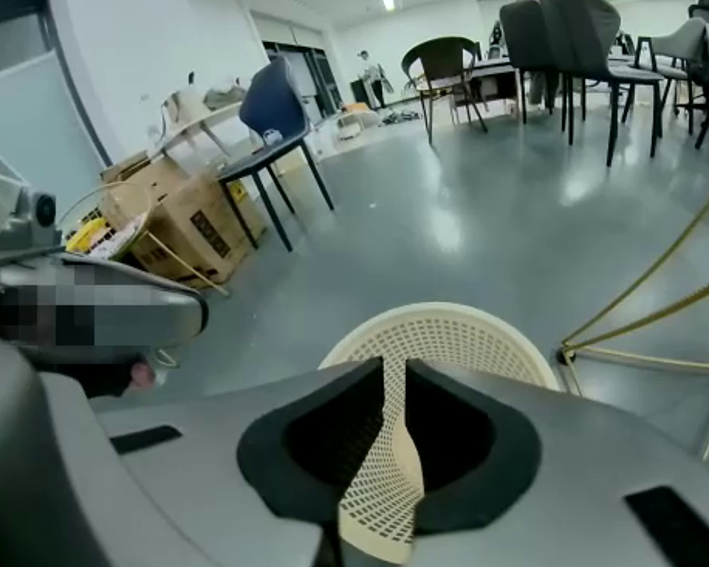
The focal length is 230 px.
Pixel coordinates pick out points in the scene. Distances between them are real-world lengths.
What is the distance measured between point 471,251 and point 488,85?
2120 mm

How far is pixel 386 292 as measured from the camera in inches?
29.01

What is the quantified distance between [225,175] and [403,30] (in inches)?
239.80

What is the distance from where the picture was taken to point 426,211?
934 millimetres

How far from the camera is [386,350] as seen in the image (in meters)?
0.338

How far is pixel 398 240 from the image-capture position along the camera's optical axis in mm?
873

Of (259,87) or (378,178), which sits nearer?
(259,87)

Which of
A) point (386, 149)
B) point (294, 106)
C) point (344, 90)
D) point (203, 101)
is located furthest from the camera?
point (344, 90)

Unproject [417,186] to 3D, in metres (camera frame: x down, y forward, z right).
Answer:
(-0.500, 1.104, 0.321)

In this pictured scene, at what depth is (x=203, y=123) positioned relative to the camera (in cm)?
115.4

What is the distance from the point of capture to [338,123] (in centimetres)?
400.4

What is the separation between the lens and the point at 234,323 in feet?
3.086

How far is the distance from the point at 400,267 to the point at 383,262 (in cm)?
7.3

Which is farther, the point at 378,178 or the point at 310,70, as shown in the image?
the point at 310,70

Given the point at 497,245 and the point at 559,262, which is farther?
the point at 497,245

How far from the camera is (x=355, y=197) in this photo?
128.6cm

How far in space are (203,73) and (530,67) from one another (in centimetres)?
286.8

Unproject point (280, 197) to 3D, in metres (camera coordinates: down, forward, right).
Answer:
(-0.691, 1.827, -0.625)

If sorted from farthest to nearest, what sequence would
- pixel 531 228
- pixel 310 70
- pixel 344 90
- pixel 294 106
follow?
pixel 344 90 → pixel 310 70 → pixel 294 106 → pixel 531 228

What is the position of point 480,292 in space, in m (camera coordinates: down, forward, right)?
(0.033, 0.591, 0.347)

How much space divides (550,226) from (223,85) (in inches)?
82.29

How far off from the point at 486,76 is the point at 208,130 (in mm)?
2419

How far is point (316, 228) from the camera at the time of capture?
3.941 feet
